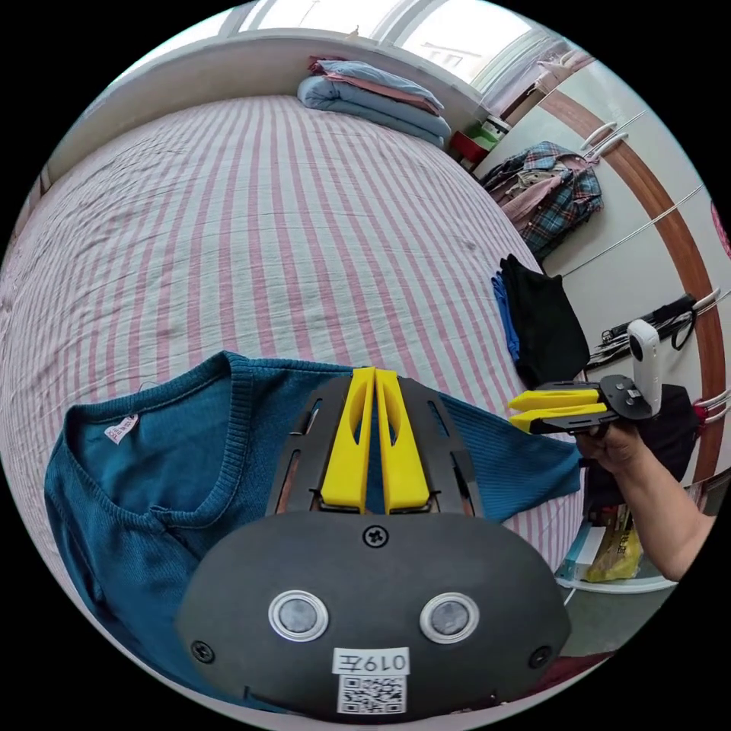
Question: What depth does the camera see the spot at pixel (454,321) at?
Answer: The spot at pixel (454,321) sits 32.9 centimeters from the camera.

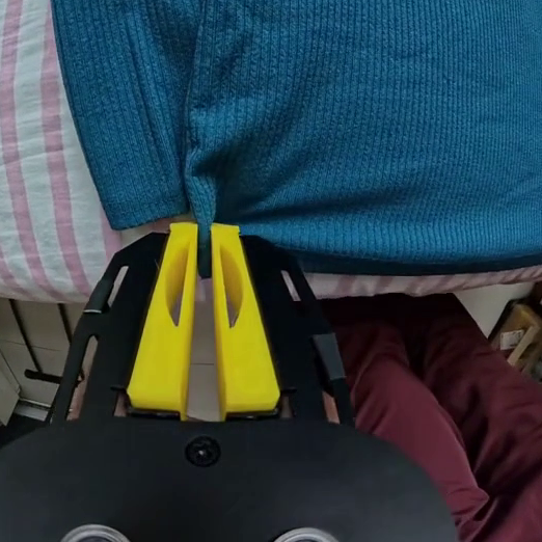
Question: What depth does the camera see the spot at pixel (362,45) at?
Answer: The spot at pixel (362,45) sits 14.4 centimeters from the camera.

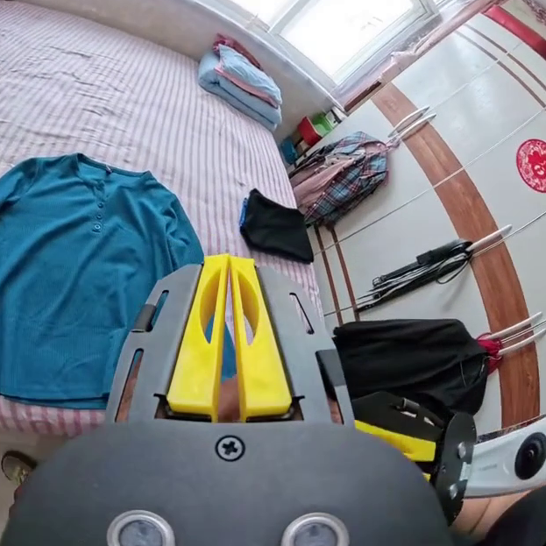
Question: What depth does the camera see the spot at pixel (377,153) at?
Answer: The spot at pixel (377,153) sits 172.8 centimeters from the camera.

